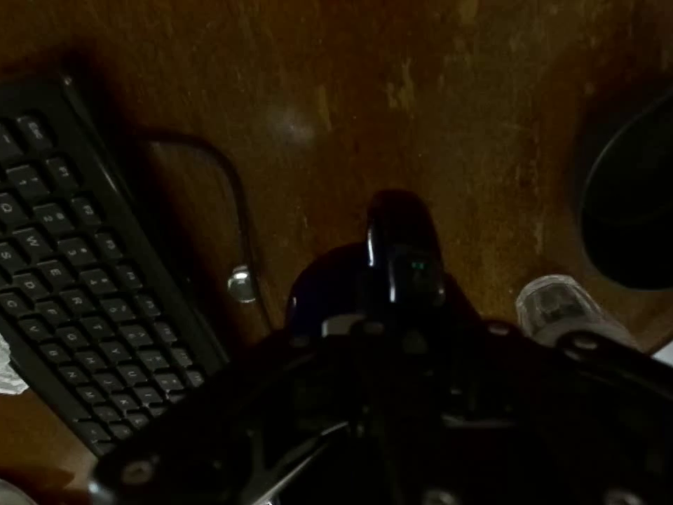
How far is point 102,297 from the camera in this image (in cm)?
25.5

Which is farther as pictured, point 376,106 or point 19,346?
point 19,346

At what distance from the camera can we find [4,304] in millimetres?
259

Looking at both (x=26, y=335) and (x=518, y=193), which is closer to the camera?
(x=518, y=193)

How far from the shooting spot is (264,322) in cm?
29.5

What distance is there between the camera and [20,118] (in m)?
0.194

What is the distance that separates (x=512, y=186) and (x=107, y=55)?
189 mm

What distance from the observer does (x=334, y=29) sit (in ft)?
0.676

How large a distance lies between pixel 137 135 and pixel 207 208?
0.154 ft

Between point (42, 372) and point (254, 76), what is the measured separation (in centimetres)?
21.3

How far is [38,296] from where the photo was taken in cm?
25.4

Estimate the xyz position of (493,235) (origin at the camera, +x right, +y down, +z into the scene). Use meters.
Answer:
(0.079, -0.009, 0.264)

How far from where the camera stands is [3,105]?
0.641 ft

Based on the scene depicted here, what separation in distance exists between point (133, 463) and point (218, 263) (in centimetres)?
19.6

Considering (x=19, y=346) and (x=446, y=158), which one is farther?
(x=19, y=346)

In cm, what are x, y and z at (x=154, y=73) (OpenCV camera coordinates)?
(-7.7, -7.6, 21.5)

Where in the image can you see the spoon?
(4, 492)

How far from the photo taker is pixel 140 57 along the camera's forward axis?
0.211 m
